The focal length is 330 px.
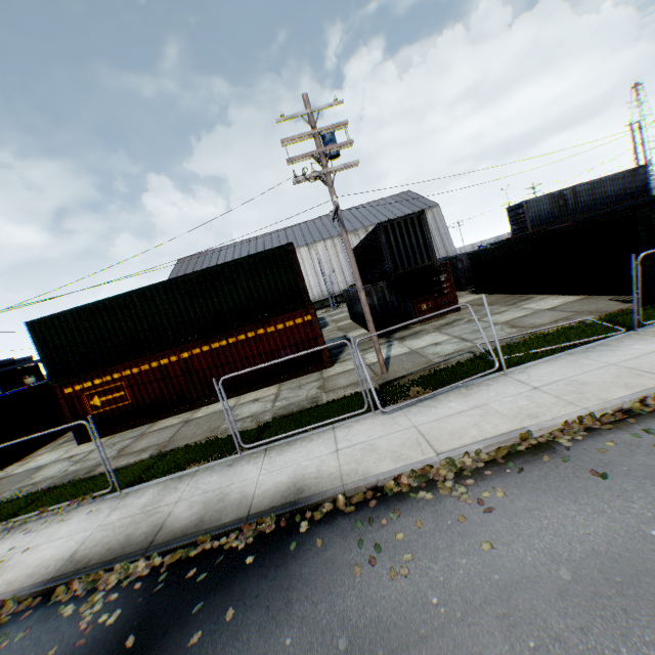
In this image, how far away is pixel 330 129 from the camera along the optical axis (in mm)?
10938

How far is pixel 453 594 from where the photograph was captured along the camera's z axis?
3.81m

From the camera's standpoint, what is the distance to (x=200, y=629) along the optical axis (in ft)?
14.2

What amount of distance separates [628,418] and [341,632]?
236 inches

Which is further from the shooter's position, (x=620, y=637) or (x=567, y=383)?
(x=567, y=383)

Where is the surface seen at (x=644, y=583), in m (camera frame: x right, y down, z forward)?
(3.24, 2.62, 3.35)

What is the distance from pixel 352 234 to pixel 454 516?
52.8 meters

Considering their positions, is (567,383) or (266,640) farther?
(567,383)

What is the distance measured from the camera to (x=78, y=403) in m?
14.9

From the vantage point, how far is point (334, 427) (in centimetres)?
878

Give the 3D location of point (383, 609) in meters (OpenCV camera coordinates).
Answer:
(0.66, 3.34, 3.88)

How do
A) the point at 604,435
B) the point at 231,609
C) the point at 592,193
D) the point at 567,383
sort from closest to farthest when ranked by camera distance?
the point at 231,609 → the point at 604,435 → the point at 567,383 → the point at 592,193

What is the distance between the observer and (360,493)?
601cm

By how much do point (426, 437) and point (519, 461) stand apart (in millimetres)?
1758

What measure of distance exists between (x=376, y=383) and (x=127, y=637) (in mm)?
8394

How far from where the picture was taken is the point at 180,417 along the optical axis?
48.2ft

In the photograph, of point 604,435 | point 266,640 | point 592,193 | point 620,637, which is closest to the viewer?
point 620,637

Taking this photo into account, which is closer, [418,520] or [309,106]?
[418,520]

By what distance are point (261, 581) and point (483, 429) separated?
4.78m

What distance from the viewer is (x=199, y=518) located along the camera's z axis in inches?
256

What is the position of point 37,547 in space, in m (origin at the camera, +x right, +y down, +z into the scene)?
(-6.46, 4.89, 7.29)

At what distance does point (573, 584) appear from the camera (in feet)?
11.6

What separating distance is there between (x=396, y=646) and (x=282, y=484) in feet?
12.2
